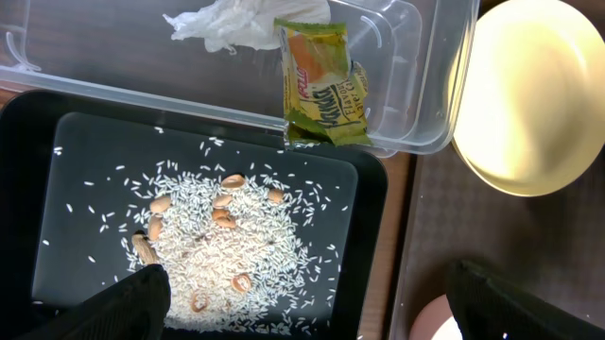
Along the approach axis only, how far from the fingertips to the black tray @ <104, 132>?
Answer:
0.157 m
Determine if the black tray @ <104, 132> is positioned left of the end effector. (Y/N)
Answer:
Y
